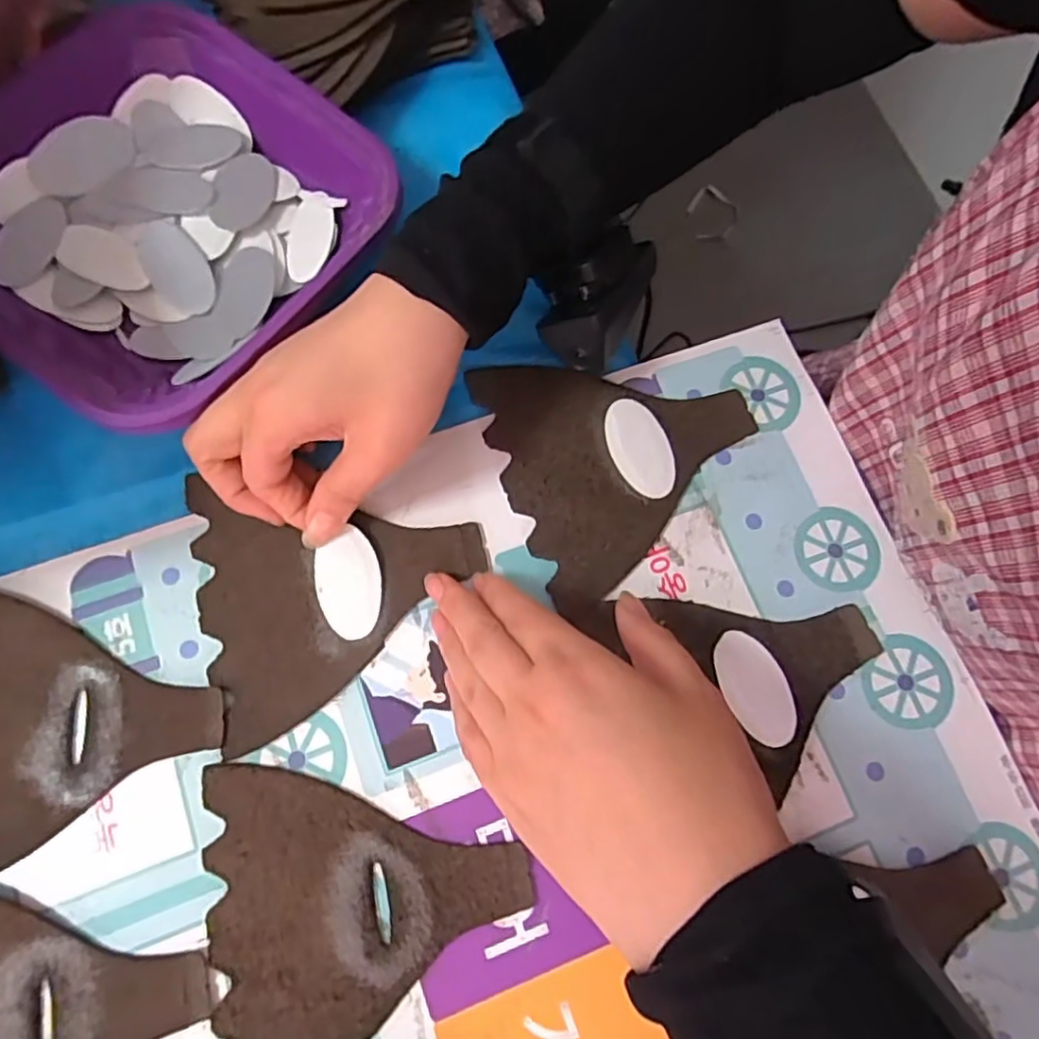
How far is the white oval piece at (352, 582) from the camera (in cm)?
29.0
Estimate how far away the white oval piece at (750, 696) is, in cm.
28.7
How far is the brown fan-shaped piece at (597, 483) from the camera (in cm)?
31.4
